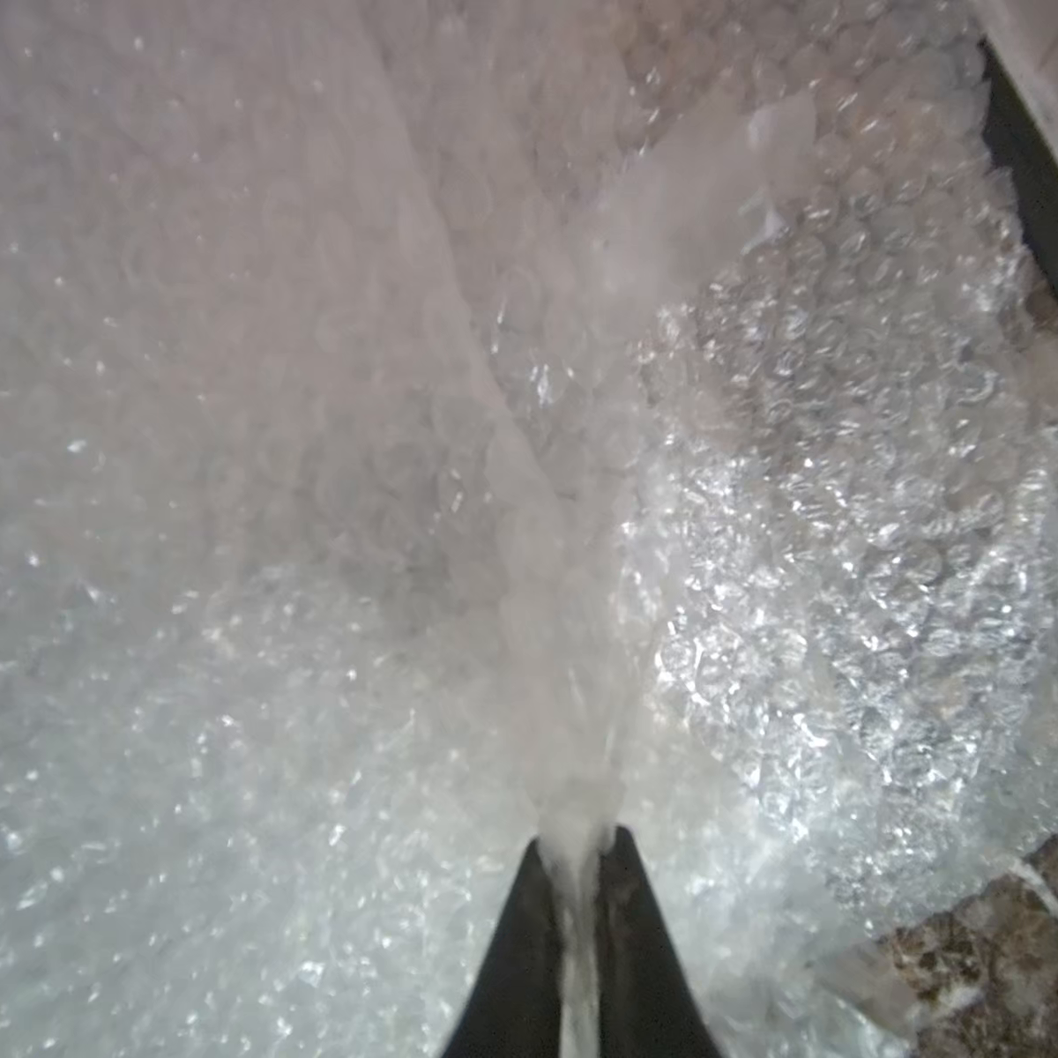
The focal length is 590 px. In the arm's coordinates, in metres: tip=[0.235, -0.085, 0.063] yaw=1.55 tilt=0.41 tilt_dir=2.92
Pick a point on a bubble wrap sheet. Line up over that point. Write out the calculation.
Bubble wrap sheet: at (402, 435)
Where the gripper would land: (565, 748)
Offset right in the image: about -0.036 m
Offset up in the image: about 0.066 m
Image right, in the arm's axes = (cos(yaw), sin(yaw)) = (cos(1.55), sin(1.55)) = (0.021, 1.000)
Image up, in the arm's axes = (-sin(yaw), cos(yaw)) = (-1.000, 0.021)
Move = offset right * image right + offset up * image up = -0.036 * (0.021, 1.000) + 0.066 * (-1.000, 0.021) = (-0.067, -0.035) m
Target = tip + move = (0.235, -0.085) + (-0.067, -0.035) = (0.168, -0.120) m
Length of the move = sqrt((-0.067)^2 + (-0.035)^2) = 0.076 m
Lined up before moving (within 0.02 m)? 0.076 >= 0.02, so no
